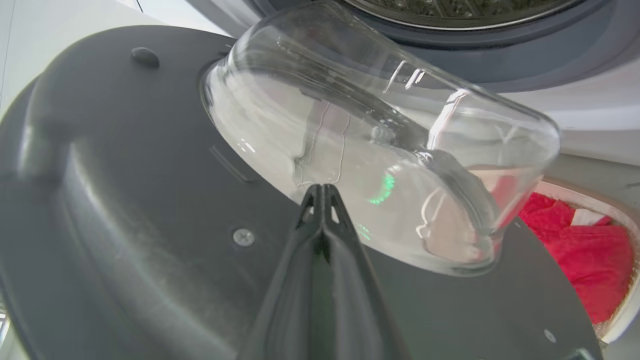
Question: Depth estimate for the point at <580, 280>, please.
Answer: It's roughly 14.7 inches from the lens.

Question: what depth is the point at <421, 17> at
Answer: 14.8 inches, roughly.

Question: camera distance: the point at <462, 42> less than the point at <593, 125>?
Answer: no

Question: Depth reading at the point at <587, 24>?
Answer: It's 7.4 inches away.

